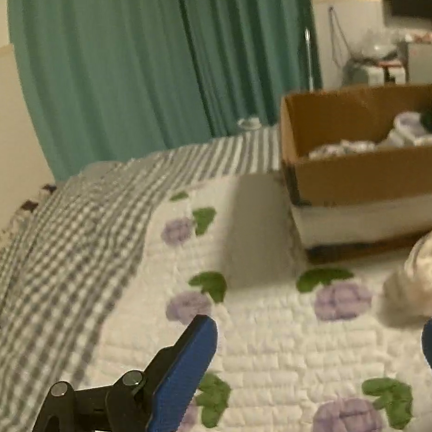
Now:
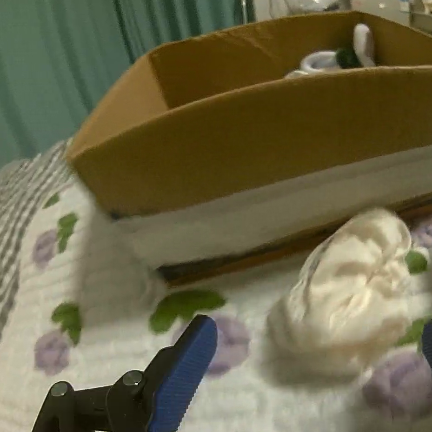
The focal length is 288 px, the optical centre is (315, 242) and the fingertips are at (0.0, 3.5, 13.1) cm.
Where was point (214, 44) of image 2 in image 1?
[334, 99]
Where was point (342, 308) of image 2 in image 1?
out of view
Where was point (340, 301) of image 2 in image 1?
out of view
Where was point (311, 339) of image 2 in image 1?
[419, 285]
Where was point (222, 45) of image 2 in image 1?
[340, 101]
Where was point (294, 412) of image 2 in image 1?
[401, 342]
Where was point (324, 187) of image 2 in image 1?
[426, 205]
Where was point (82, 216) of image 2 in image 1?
[220, 210]
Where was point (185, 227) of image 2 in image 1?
[345, 218]
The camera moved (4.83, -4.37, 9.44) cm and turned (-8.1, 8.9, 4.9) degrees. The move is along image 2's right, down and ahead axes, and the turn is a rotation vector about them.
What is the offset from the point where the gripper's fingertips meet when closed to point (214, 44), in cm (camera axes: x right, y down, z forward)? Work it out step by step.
Same point in image 1: (334, 99)
Lens distortion: too large to triangulate
Estimated depth ~ 20.4 cm
Right of the camera ~ -9.2 cm
Down from the camera ~ -18.0 cm
From the fingertips = (right, down, depth) - fingertips = (-9.2, -18.0, 20.4) - (0.0, 3.5, 13.1) = (-9.2, -21.5, 7.3) cm
Between the fingers? no
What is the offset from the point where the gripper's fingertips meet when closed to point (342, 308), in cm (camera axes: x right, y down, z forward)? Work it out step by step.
Same point in image 1: out of view, so can't triangulate
Estimated depth ~ 12.4 cm
Right of the camera = (x - centre x) * depth / focal length = (342 - 315) * 12.4 / 288 = 1.2 cm
Down from the camera = (y - centre y) * depth / focal length = (308 - 242) * 12.4 / 288 = 2.8 cm
From the fingertips = (right, down, depth) - fingertips = (1.2, 2.8, 12.4) - (0.0, 3.5, 13.1) = (1.2, -0.7, -0.7) cm
Between the fingers? yes
